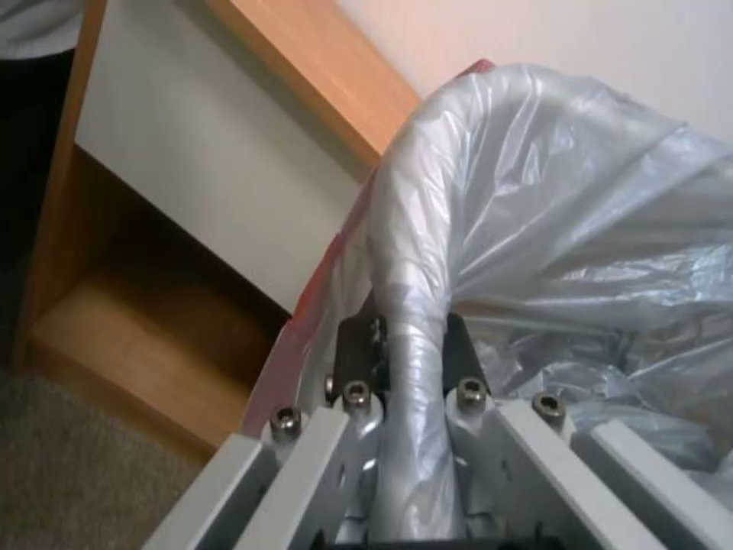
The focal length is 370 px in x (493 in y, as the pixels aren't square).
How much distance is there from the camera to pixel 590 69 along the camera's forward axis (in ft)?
1.862

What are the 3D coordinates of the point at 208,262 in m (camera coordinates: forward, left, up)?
(0.654, 0.279, 0.023)

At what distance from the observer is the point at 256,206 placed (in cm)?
34.3

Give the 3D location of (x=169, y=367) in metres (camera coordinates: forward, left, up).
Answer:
(0.515, 0.276, -0.092)

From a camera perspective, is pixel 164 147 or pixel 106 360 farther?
pixel 106 360

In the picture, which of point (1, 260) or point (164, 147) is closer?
point (164, 147)

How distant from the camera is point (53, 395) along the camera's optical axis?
1.540 ft

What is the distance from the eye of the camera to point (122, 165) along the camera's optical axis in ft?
1.089

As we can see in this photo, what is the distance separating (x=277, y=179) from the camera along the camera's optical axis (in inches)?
13.03

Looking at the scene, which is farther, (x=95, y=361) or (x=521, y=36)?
(x=521, y=36)

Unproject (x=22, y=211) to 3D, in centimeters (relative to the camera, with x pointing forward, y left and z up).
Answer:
(52.5, 49.5, 7.3)

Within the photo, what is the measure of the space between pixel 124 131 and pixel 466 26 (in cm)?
47.6

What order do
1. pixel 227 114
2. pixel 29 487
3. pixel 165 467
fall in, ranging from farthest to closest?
pixel 165 467
pixel 29 487
pixel 227 114

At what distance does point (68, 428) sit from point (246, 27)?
1.472 feet

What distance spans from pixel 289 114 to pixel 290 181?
0.044 metres

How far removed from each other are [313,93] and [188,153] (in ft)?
0.413

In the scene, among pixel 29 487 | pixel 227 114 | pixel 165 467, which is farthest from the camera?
pixel 165 467

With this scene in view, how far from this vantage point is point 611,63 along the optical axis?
1.813 ft

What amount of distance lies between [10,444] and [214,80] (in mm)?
410

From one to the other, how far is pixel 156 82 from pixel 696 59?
0.706 meters

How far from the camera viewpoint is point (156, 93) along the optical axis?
304 mm

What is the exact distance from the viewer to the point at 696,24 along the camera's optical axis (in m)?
0.518

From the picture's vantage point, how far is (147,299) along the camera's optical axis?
54.5cm
